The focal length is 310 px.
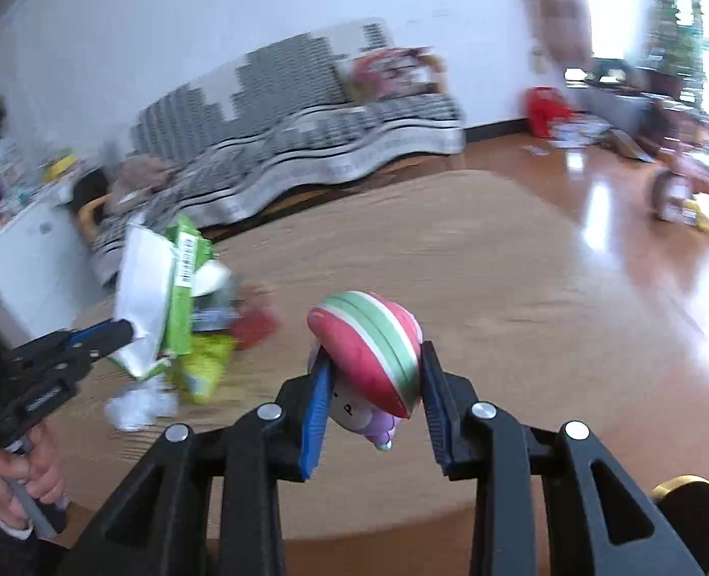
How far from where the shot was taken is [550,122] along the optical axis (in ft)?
5.140

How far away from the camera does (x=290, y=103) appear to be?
1320 millimetres

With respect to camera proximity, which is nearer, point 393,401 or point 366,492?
point 393,401

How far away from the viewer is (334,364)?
0.343 ft

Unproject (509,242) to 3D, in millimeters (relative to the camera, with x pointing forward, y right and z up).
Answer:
(373, 203, 59)

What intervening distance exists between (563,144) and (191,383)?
7.280 ft

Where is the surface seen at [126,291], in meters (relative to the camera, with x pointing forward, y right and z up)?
(0.182, -0.165, -0.004)

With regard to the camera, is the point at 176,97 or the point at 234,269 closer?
the point at 234,269

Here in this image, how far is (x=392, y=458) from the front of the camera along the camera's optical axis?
0.746ft

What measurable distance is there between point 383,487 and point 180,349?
19.2 cm

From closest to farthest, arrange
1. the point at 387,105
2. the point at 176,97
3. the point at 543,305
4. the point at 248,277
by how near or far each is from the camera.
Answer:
the point at 543,305 < the point at 248,277 < the point at 387,105 < the point at 176,97

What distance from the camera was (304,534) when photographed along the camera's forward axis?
19.3 centimetres

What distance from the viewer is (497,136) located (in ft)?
5.950

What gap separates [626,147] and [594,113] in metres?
0.645

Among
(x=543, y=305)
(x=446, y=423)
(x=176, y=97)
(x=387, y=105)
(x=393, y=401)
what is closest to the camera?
(x=446, y=423)

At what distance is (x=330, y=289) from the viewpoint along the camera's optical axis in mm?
405

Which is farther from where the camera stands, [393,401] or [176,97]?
[176,97]

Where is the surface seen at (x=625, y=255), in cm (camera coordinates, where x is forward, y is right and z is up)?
(79.6, 96.1, 10.7)

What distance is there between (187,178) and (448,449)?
4.484 ft

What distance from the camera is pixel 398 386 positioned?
0.097 m

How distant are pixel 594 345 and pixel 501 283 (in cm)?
13.1

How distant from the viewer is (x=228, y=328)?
0.362 m

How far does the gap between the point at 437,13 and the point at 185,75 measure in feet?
4.842
